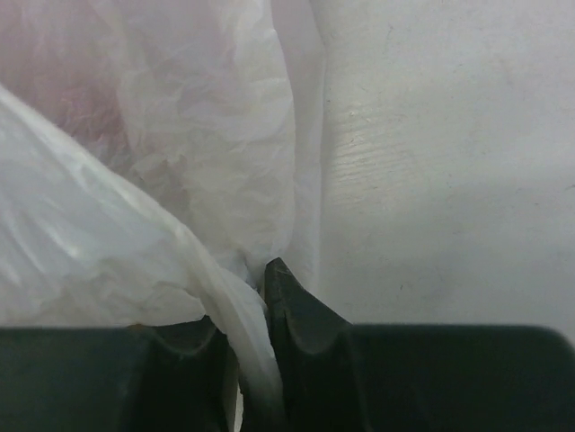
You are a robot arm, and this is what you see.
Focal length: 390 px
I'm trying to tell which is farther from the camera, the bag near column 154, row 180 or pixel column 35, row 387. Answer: the bag near column 154, row 180
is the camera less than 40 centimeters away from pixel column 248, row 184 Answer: yes
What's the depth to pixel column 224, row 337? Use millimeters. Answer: 81 millimeters
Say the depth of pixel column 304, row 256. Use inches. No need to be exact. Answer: 6 inches
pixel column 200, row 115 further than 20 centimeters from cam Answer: no
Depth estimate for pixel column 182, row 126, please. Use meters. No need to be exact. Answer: 0.16 meters
